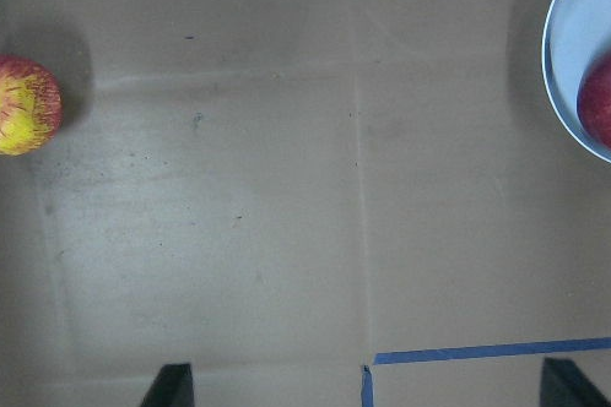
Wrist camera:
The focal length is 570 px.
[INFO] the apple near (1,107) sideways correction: Left by 224 millimetres
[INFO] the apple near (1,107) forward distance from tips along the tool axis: 220 millimetres
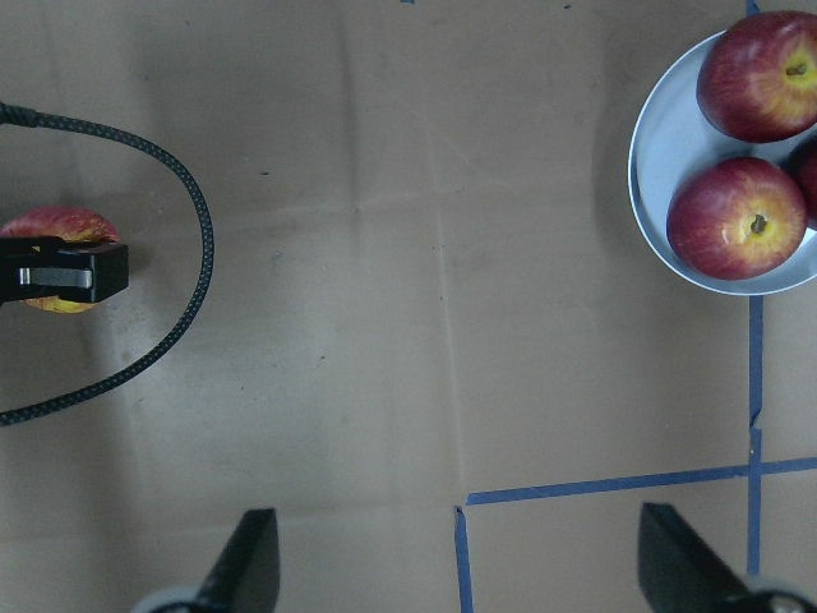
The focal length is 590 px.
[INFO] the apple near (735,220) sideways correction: Right by 186 millimetres
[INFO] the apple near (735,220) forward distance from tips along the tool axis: 216 millimetres
